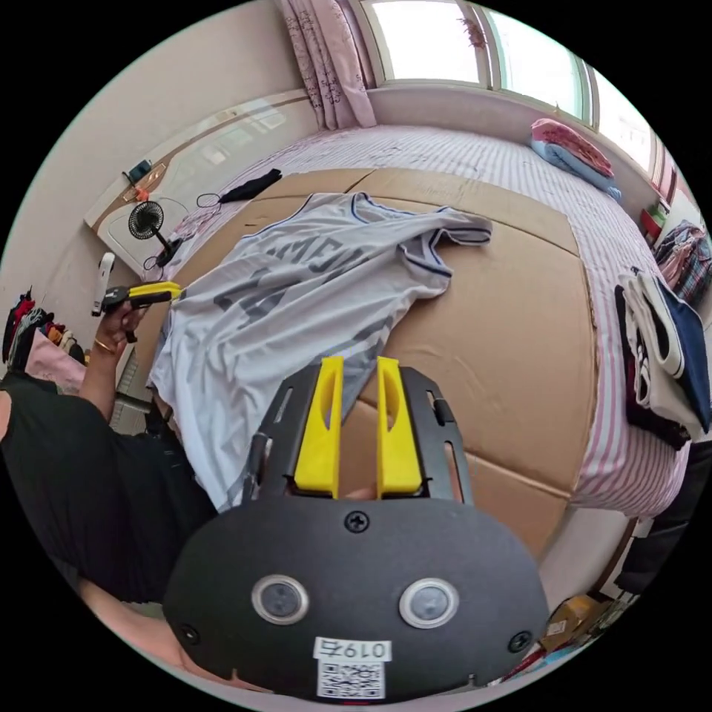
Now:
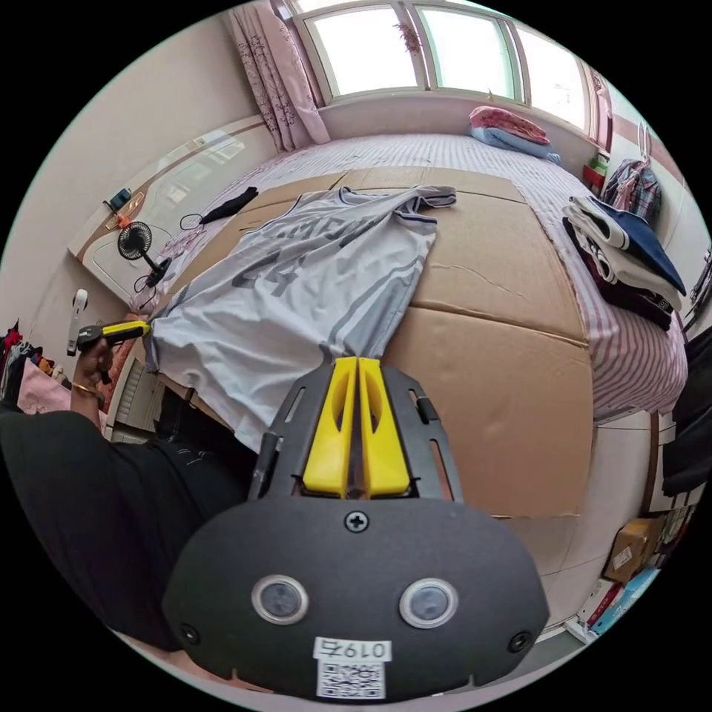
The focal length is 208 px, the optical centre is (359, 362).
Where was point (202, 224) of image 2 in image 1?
[219, 203]
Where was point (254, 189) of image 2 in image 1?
[277, 172]
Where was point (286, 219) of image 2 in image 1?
[286, 228]
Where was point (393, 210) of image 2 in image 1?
[400, 243]
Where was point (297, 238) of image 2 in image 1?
[285, 260]
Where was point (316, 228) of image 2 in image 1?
[309, 249]
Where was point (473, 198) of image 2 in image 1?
[515, 236]
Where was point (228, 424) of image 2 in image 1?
[194, 464]
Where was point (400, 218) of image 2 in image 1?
[404, 257]
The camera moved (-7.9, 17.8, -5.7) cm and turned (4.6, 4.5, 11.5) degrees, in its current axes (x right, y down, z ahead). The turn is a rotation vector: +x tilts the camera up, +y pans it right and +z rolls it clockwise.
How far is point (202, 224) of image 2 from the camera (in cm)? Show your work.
Same point in image 1: (219, 203)
Lens distortion: too large to triangulate
Estimated depth ≈ 93.0 cm
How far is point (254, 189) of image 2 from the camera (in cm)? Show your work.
Same point in image 1: (277, 172)
Lens distortion: too large to triangulate
Estimated depth ≈ 91.9 cm
